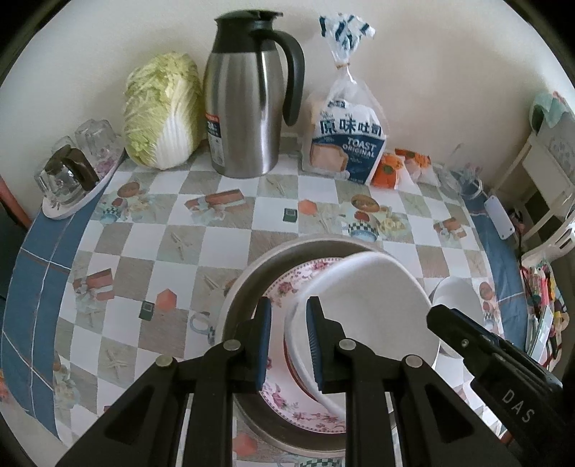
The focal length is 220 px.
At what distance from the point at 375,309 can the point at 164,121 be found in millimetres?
357

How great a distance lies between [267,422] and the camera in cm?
14.3

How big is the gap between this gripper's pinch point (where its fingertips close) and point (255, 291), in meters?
0.082

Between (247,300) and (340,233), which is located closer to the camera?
(247,300)

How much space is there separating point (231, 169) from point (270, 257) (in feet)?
0.653

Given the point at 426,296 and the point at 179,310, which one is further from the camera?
the point at 179,310

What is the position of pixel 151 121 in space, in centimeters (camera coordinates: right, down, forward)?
(-19.9, -18.4, 24.0)

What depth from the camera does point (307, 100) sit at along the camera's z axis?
0.301 metres

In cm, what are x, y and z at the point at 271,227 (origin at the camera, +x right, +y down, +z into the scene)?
(-2.1, -2.6, 31.1)

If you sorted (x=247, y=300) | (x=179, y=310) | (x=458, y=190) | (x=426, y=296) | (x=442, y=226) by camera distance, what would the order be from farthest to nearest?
1. (x=458, y=190)
2. (x=442, y=226)
3. (x=179, y=310)
4. (x=247, y=300)
5. (x=426, y=296)

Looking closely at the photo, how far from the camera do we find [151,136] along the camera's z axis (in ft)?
0.856

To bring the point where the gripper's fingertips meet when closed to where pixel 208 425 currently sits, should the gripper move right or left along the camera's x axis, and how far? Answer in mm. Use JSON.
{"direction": "left", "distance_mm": 21}

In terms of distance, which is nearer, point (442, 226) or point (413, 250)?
point (413, 250)

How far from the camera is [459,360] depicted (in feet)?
0.747

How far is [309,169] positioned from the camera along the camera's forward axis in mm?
370

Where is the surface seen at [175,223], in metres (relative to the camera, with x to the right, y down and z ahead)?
(-0.166, -0.034, 0.300)

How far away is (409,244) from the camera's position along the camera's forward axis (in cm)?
32.2

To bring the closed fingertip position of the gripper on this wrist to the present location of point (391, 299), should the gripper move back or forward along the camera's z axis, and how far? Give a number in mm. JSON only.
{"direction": "forward", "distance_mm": 21}

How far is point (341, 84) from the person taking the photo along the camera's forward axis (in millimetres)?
258

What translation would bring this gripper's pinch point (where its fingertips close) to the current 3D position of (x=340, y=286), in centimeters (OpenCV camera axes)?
(4.1, -0.4, 3.1)

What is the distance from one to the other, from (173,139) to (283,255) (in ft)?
0.846

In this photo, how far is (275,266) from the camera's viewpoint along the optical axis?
8.70 inches

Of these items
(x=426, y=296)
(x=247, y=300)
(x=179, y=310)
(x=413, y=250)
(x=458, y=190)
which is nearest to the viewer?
(x=426, y=296)

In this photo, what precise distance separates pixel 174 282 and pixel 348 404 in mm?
260

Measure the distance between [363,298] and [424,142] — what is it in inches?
19.34

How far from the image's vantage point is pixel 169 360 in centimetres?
6.7

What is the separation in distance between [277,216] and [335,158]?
0.137m
